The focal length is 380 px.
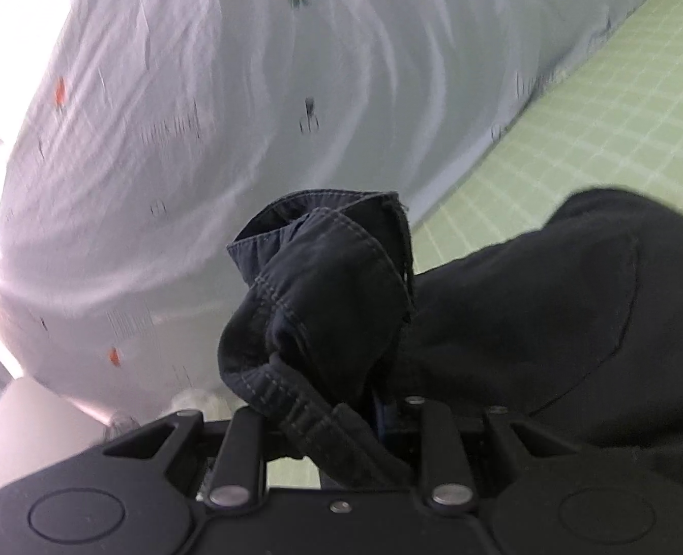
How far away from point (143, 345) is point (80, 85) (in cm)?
52.9

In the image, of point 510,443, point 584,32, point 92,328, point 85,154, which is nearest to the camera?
point 510,443

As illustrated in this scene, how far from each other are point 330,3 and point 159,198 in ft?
1.329

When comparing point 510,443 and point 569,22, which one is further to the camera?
point 569,22

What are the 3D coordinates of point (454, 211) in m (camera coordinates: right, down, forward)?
(0.146, -0.086, 0.469)

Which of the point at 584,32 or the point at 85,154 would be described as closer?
the point at 584,32

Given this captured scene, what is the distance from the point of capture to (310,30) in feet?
1.491

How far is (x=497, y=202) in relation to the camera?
39.8 centimetres

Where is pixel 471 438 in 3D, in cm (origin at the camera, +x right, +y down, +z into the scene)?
(3.2, 3.9, 8.3)

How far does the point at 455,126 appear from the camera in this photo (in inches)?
20.96

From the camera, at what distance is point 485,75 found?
1.581ft

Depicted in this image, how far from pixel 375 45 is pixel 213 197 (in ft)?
1.118

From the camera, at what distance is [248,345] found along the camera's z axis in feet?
0.307

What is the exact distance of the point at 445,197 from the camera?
51.4cm

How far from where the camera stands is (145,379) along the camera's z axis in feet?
2.490

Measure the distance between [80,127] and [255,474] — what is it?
67.8cm

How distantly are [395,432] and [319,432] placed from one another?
2.0cm

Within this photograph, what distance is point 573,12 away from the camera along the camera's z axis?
40.4cm

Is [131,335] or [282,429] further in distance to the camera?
[131,335]

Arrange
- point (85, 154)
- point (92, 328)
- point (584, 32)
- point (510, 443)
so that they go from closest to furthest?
1. point (510, 443)
2. point (584, 32)
3. point (85, 154)
4. point (92, 328)

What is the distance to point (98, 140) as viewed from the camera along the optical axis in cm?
50.6

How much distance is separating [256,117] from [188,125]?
10.6 centimetres

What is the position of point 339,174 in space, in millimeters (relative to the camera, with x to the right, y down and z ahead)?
(-3, -161, 571)
